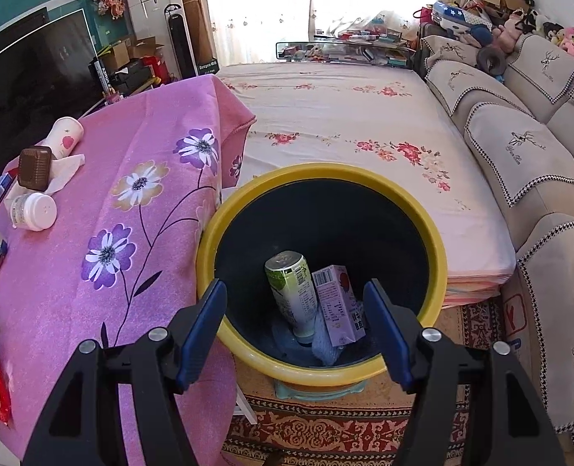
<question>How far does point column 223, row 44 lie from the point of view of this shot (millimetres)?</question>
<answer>Around 2114 millimetres.</answer>
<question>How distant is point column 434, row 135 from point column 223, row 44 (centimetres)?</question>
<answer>Around 229.8 centimetres.</answer>
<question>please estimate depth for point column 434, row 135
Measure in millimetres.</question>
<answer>Around 1110 millimetres.</answer>
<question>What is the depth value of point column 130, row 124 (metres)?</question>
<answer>Around 0.318 metres.</answer>
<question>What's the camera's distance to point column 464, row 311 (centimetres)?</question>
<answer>Around 77.5 centimetres.</answer>
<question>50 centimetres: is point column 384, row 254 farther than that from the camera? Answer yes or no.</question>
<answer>No.</answer>
